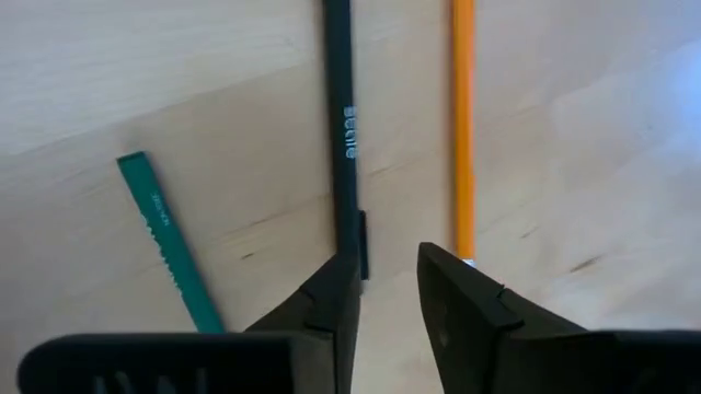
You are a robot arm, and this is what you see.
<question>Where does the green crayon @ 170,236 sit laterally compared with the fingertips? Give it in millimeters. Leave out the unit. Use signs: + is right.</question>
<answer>-69</answer>
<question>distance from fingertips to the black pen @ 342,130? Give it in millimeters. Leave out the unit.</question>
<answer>51</answer>
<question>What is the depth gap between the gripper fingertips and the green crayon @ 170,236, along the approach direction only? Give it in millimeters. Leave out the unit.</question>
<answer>6</answer>
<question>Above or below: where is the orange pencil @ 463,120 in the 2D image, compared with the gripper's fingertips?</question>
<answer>above</answer>
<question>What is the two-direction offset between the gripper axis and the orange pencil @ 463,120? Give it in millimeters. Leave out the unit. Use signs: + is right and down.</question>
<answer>(36, -36)</answer>
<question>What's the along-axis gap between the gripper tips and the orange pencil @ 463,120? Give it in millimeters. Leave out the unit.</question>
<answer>54</answer>
